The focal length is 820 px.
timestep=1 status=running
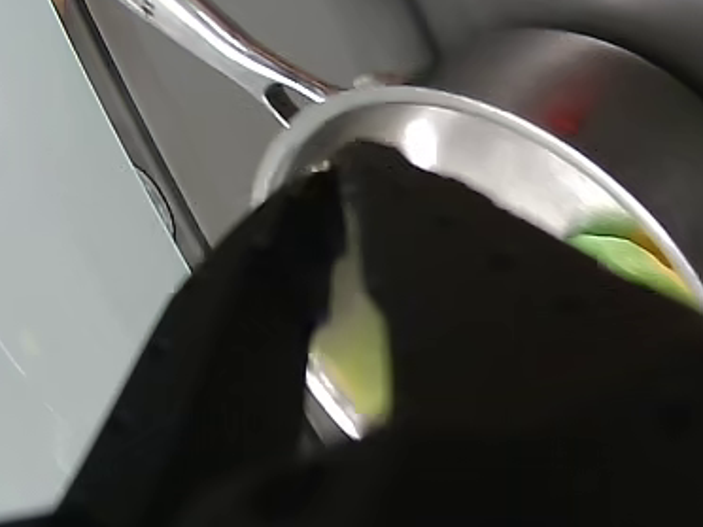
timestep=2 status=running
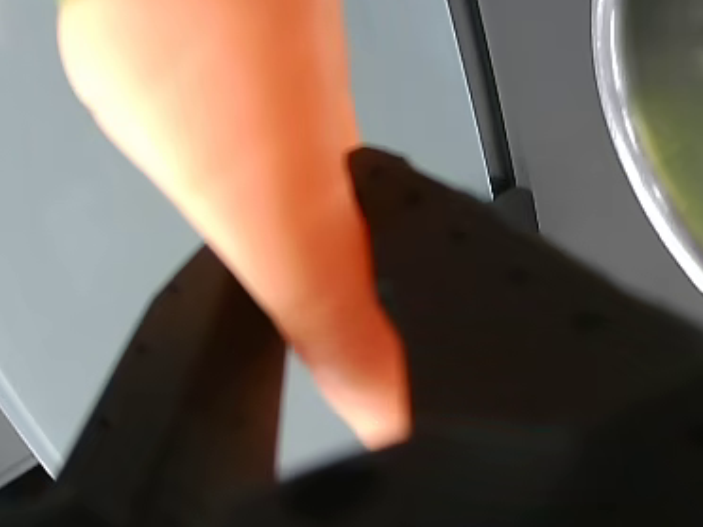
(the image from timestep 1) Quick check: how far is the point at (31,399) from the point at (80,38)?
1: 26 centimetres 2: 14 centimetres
1
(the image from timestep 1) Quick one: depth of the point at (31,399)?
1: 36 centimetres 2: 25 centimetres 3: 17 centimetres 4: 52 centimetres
4
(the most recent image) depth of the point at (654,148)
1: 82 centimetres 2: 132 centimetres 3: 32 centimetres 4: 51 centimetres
3
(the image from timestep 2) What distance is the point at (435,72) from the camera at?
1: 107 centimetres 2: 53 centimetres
2
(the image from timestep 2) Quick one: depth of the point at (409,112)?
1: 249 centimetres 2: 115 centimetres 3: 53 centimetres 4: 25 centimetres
3
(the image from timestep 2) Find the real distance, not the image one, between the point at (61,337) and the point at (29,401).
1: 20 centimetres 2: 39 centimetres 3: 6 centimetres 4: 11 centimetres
3
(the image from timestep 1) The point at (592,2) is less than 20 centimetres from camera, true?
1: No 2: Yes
1
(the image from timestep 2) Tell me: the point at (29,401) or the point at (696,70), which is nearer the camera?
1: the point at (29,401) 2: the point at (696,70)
2
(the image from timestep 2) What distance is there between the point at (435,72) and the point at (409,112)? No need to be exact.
3 centimetres
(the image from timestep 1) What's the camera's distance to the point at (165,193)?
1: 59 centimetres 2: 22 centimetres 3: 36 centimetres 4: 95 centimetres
1
